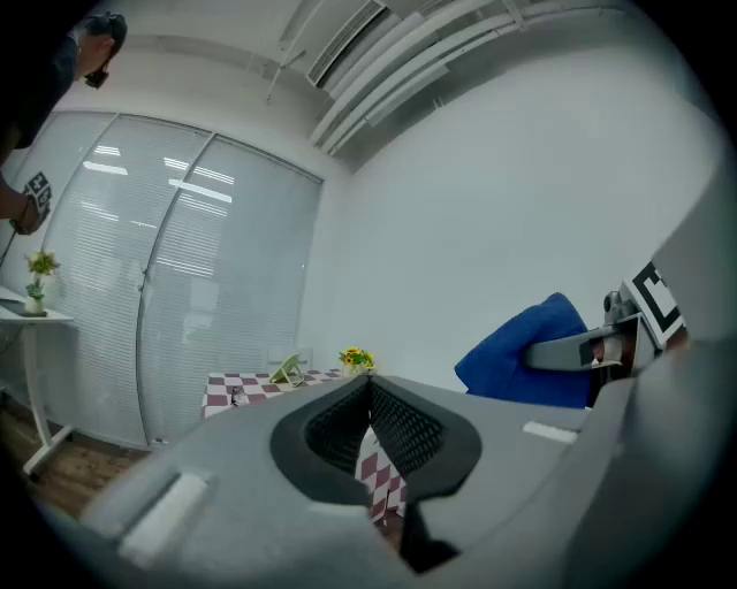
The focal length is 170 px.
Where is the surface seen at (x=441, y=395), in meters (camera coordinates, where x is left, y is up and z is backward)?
(-0.037, -0.052, -0.076)

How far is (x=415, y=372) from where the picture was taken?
0.76 metres

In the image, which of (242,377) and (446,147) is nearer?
(242,377)

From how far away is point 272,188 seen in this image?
1179 millimetres

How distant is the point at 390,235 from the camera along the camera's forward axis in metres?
1.07

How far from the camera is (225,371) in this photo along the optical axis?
2.821ft

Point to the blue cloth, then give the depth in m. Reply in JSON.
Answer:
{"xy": [524, 352], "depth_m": 0.136}

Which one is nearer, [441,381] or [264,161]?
[441,381]

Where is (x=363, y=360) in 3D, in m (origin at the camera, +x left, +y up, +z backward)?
(0.024, -0.360, -0.878)

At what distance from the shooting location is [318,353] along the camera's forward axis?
128.3 cm

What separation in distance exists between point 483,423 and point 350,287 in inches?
48.21

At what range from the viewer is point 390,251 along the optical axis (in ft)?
3.42

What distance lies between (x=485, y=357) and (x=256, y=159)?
1814mm

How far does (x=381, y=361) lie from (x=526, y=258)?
2.743 ft

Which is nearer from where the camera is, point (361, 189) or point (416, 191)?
point (416, 191)

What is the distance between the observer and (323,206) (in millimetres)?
1450

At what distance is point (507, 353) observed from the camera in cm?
13.8

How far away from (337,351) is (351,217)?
3.676 feet
